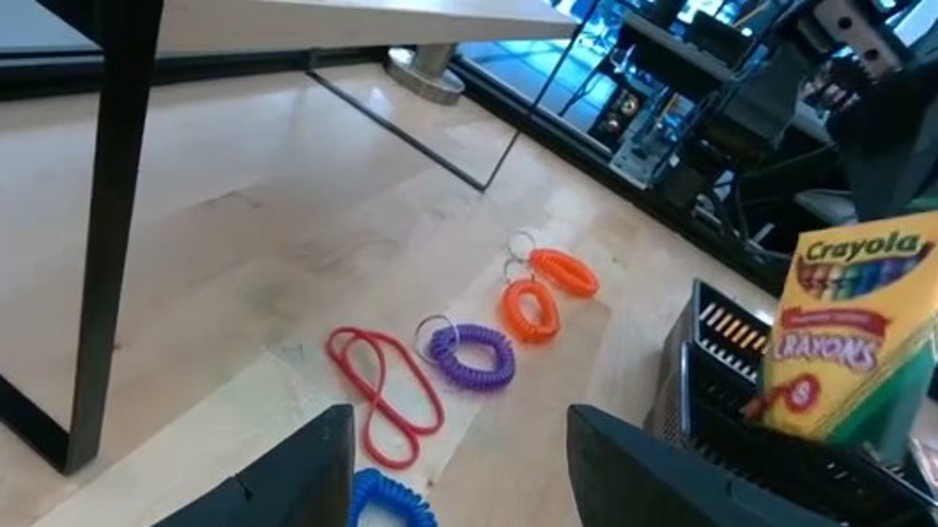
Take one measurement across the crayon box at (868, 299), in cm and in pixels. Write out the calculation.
True span ≈ 9.4 cm
Edge pixels: (827, 442), (893, 218)
Span in pixels = sqrt((893 - 827)^2 + (442 - 218)^2) = 234 px
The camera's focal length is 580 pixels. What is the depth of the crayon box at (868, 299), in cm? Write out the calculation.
Distance = focal length * true span / span in pixels = 580 * 9.4 / 234 = 23.3 cm
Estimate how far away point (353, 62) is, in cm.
59.5
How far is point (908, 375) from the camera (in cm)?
21.0
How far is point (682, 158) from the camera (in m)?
0.65
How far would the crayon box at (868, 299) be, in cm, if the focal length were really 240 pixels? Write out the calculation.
Distance = focal length * true span / span in pixels = 240 * 9.4 / 234 = 9.6 cm
